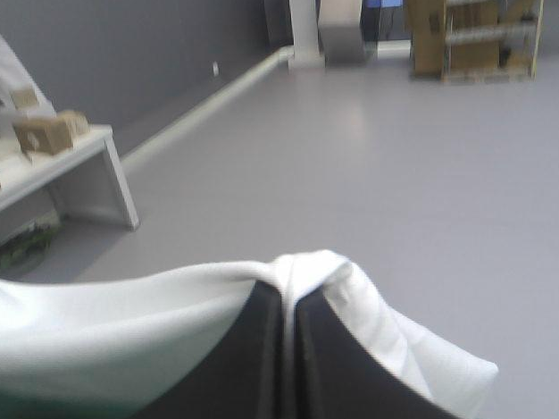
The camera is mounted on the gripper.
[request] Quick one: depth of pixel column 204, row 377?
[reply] approx. 7.3cm
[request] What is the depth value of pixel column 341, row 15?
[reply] approx. 410.6cm
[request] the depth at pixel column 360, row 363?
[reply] approx. 7.8cm
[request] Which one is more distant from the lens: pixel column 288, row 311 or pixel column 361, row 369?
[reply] pixel column 288, row 311
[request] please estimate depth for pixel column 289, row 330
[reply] approx. 10.8cm
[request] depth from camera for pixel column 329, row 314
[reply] approx. 9.6cm
